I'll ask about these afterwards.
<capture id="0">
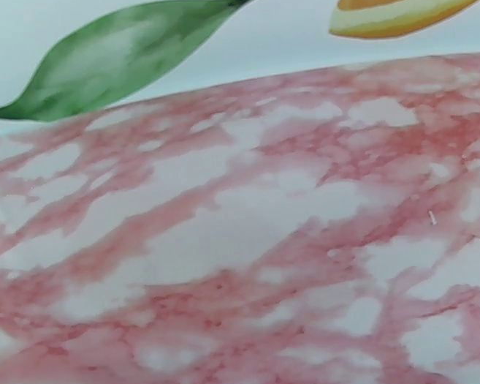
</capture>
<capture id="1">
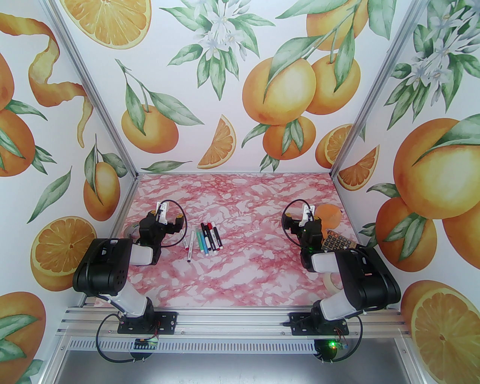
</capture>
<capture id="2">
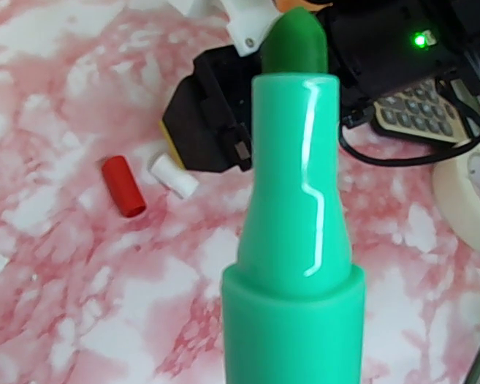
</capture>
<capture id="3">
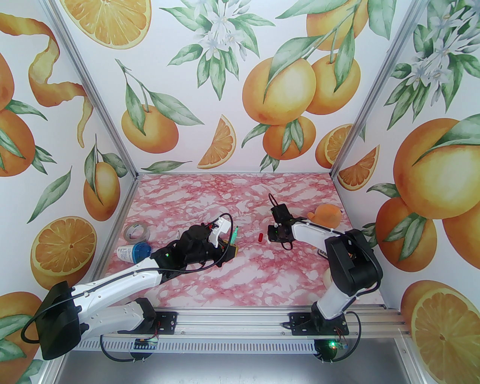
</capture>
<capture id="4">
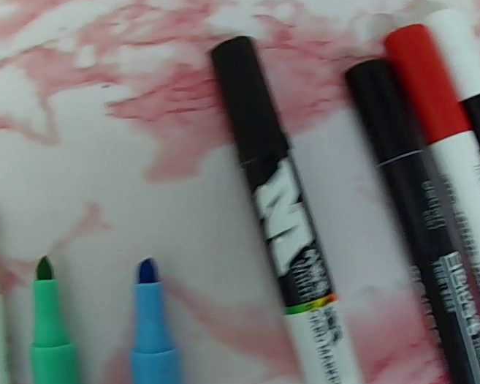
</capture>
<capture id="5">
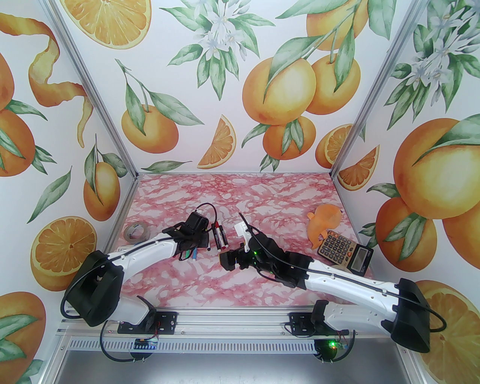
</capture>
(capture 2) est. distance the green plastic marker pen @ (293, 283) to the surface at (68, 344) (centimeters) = 23.9
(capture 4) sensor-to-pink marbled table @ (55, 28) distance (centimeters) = 15.6
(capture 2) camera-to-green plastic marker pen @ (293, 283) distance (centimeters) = 4.4
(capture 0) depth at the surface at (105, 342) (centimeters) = 22.3
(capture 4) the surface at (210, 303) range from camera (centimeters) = 14.6
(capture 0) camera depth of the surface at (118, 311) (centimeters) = 23.7
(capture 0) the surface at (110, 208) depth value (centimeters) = 30.1
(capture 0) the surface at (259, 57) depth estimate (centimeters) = 41.8
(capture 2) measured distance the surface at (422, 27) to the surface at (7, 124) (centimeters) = 25.8
